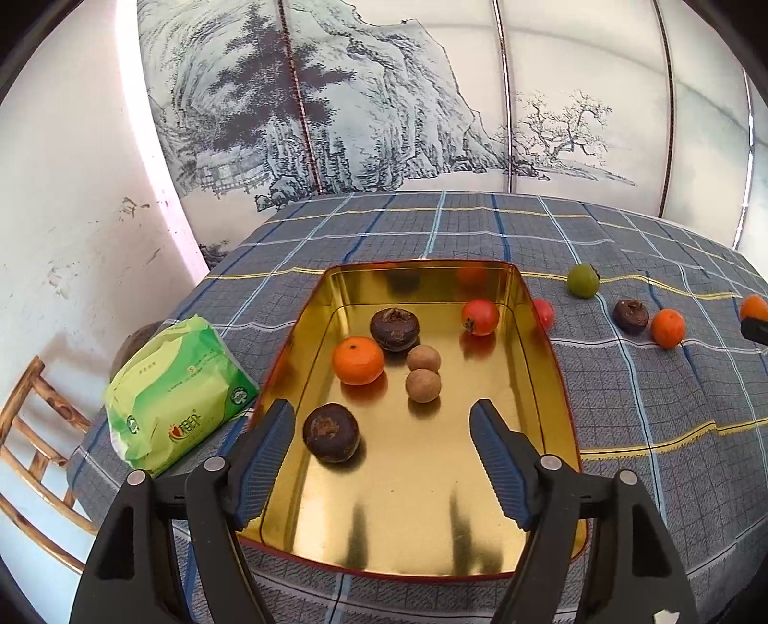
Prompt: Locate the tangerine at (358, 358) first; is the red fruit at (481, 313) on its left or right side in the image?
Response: right

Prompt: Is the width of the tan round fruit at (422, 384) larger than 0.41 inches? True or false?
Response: true

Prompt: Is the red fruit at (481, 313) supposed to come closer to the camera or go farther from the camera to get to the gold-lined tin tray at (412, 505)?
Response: closer

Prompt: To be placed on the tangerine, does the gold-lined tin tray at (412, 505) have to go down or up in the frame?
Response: up

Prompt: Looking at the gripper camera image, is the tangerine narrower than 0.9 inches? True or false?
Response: false

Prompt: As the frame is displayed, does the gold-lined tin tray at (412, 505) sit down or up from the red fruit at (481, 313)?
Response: down

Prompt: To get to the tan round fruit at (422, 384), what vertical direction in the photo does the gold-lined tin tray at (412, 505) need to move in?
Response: up

